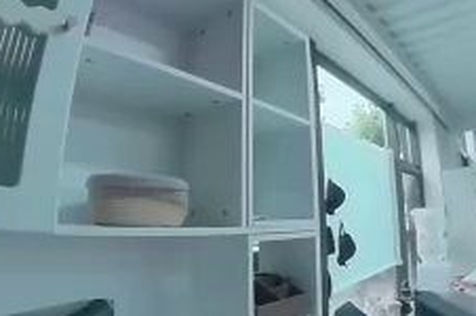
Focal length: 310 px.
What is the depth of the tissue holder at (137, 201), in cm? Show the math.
Physical size ≈ 20.0 cm
Edges: (87, 199), (188, 199)
Size in the image = 188 - 87 = 101 px
Depth = focal length * physical size / size in the image = 310 * 20.0 / 101 = 61.4 cm
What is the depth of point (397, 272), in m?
3.339
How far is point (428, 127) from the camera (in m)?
4.214
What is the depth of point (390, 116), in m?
3.833
